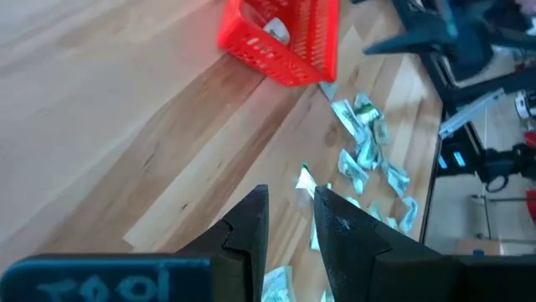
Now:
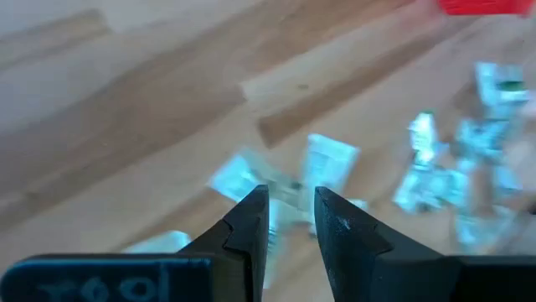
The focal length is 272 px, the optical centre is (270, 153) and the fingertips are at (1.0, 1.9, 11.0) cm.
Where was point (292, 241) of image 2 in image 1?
out of view
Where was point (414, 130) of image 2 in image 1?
[300, 187]
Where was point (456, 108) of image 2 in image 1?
[330, 146]
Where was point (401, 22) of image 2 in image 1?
[259, 101]
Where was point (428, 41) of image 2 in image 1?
[285, 107]
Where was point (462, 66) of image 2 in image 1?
[319, 113]
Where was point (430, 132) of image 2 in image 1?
[313, 182]
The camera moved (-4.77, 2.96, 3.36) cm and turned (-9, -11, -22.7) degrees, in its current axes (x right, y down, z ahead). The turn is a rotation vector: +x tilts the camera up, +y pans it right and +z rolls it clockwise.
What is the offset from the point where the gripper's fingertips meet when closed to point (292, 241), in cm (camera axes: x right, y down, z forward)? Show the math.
Match in image 1: out of view, so can't triangulate
Depth by eye ≈ 19.4 cm
Right of the camera = (x − centre x) × depth ÷ focal length = (292 − 270) × 19.4 ÷ 272 = 1.6 cm
Down from the camera = (y − centre y) × depth ÷ focal length = (241 − 153) × 19.4 ÷ 272 = 6.3 cm
Offset = (right, down, depth) − fingertips = (1.6, 6.3, 19.4) − (1.0, 1.9, 11.0) = (0.6, 4.4, 8.4) cm
If I closed now, would that point be between the fingertips? no
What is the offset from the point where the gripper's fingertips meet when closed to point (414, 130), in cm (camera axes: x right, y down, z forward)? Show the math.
Match in image 1: (300, 187)
Lens distortion: small
Without the rotation = (300, 187) rotated by (9, 11, 22.7) degrees = (345, 165)
Shift in x = 345 − 414 = -69 px
Pixels from centre = 345 − 270 = 75 px
Depth = (focal length × move right − pixels from centre × move ahead) ÷ shift = (272 × (-4.77) − 75 × 3.36) ÷ (-69) = (-1297.44 − 252) ÷ (-69) = -1549.44 ÷ (-69) = 22.5 cm
Right of the camera ≈ 12.1 cm
Down from the camera ≈ -1.9 cm
Offset = (right, down, depth) − fingertips = (12.1, -1.9, 22.5) − (1.0, 1.9, 11.0) = (11.1, -3.8, 11.5) cm
If I closed now, would that point be between the fingertips? no
